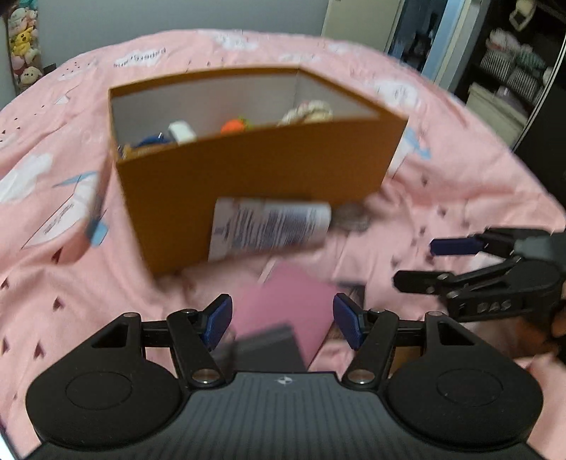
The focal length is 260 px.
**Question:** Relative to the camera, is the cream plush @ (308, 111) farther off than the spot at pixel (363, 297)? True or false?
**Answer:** true

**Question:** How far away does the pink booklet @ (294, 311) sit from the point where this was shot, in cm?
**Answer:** around 21.7cm

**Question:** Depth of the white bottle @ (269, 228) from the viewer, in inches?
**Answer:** around 9.0in

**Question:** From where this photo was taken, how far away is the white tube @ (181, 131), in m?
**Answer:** around 0.275m

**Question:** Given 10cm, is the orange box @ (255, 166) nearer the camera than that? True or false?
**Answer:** false

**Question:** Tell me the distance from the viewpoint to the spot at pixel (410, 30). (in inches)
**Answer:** around 125.8in

